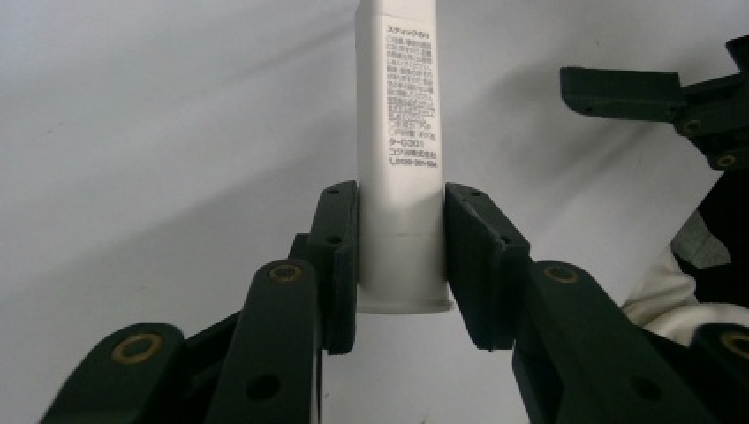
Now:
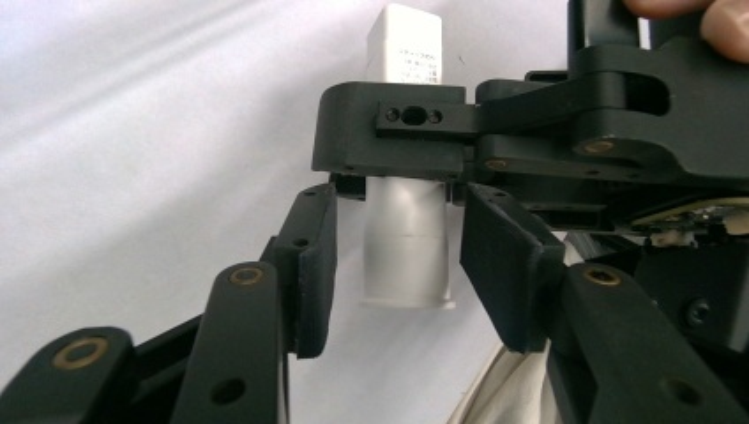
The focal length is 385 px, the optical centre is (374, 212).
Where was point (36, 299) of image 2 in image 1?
[272, 190]
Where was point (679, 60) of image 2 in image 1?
moved
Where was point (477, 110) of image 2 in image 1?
moved
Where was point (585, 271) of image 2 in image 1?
on the gripper
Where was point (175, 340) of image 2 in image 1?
on the gripper
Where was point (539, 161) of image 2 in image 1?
moved
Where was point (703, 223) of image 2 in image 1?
moved
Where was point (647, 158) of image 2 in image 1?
moved
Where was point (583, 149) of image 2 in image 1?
moved
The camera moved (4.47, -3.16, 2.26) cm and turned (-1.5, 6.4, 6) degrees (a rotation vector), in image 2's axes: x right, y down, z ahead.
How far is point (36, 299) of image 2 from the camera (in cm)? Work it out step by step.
Match in image 1: (272, 190)
Lens distortion: small
Corrected for the turn = (272, 190) rotated by (1.5, -6.4, -6) degrees = (222, 192)
Parallax in x = 222 - 36 = 186 px
Pixels from centre = 222 - 374 = -152 px
Depth = (focal length * move right - pixels from centre * move ahead) / parallax = (385 * 4.47 - (-152) * 2.26) / 186 = (1720.95 - (-343.52)) / 186 = 2064.47 / 186 = 11.1 cm
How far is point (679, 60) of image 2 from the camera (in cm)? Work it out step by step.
Match in image 1: it moved, so can't triangulate
Depth ≈ 7.7 cm
